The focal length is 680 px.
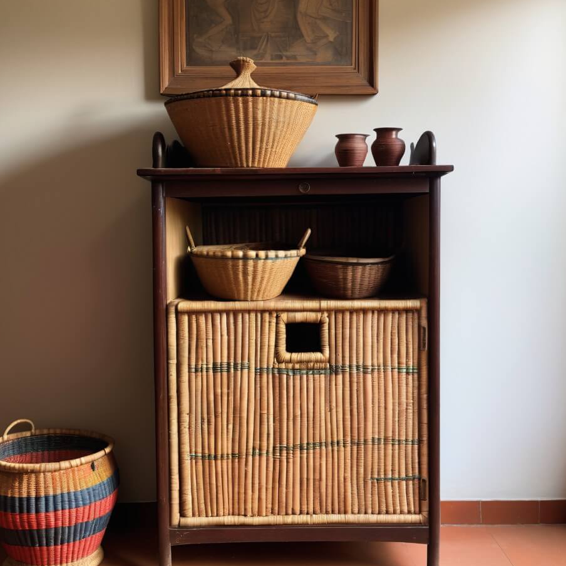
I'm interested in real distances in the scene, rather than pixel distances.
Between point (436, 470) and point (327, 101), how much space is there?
128 cm

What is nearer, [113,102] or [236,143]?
[236,143]

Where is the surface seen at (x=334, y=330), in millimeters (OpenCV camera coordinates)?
(152, 139, 1986)

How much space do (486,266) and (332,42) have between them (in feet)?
3.11

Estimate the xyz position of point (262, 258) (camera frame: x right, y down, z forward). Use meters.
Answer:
(-0.06, -0.07, 1.93)

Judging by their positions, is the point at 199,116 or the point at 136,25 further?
the point at 136,25

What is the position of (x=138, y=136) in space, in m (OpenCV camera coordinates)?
(-0.51, -0.51, 2.37)

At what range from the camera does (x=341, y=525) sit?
2.02 m

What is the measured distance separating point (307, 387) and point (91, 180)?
1.07 meters

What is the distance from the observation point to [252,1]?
234 cm

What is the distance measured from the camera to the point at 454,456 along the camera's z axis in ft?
8.01

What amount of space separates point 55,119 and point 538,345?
188 cm

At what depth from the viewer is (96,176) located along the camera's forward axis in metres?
2.37

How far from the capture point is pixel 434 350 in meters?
1.99

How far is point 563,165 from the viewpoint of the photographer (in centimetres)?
240

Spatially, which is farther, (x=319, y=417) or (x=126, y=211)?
(x=126, y=211)

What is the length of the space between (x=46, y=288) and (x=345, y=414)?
1.16 meters

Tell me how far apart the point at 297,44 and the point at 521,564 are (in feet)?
6.12

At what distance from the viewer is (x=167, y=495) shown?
200 centimetres

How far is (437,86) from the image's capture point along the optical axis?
2373 mm

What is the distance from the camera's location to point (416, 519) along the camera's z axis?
2017 mm
